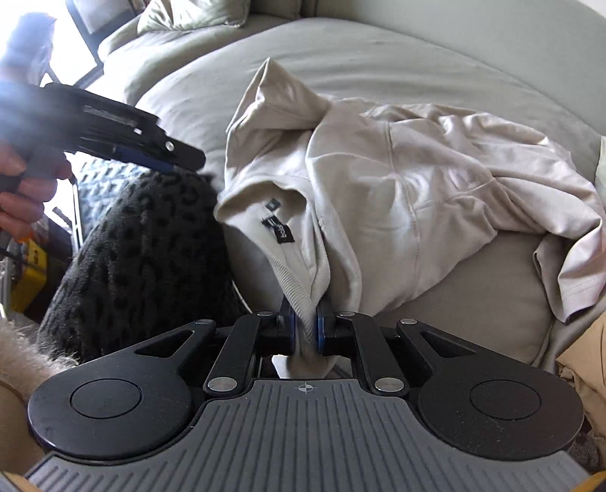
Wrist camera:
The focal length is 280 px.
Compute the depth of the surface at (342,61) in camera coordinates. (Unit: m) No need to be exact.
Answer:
From where the picture was taken, the surface at (342,61) is about 0.40 m away.
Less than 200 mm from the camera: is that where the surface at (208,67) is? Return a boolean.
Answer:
False
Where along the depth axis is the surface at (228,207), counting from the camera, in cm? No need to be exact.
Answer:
The camera sees the surface at (228,207) at a depth of 17 cm.
